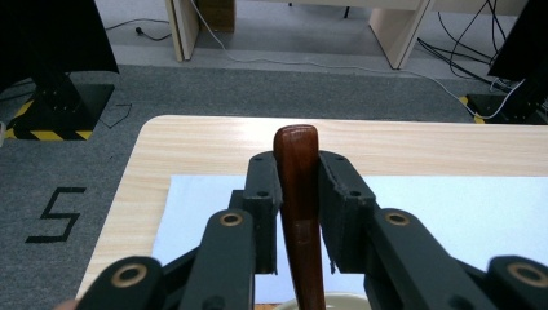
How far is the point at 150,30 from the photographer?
1710 millimetres

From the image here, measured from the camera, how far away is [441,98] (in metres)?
1.453

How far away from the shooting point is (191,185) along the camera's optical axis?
0.246 meters

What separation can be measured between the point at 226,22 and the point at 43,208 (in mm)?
1374

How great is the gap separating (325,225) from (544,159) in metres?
0.368

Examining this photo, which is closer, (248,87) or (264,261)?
(264,261)

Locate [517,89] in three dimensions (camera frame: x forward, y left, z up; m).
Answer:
(1.283, -1.129, 0.304)

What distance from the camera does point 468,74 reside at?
5.321ft

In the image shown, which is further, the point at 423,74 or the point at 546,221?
the point at 423,74

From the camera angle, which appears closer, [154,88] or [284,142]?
[284,142]

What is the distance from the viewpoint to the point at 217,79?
4.701 ft

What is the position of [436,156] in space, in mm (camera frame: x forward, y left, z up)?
(308, -180, -2)

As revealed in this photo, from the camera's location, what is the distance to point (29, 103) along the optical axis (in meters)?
1.191

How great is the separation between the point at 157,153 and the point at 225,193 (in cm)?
9.9

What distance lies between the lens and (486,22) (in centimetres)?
205.8

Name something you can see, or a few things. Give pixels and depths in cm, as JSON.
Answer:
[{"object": "spoon handle", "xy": [297, 194], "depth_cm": 9.9}]

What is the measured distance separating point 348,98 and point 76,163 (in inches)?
47.62

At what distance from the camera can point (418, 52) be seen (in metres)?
1.744
